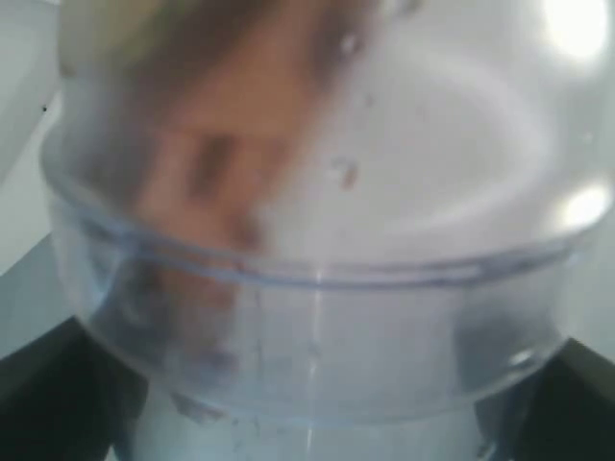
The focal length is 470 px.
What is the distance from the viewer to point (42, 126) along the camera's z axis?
313mm
